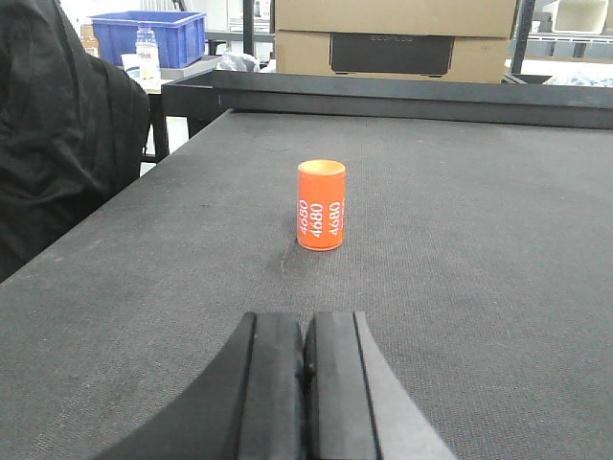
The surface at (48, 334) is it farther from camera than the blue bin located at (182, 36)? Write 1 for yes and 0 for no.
0
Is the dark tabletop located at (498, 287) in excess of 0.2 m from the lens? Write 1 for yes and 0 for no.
1
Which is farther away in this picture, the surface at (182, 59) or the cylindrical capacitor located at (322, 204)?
surface at (182, 59)
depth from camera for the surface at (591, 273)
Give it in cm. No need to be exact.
44
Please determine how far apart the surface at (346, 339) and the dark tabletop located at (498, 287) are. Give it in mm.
357
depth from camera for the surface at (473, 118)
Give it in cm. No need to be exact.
99
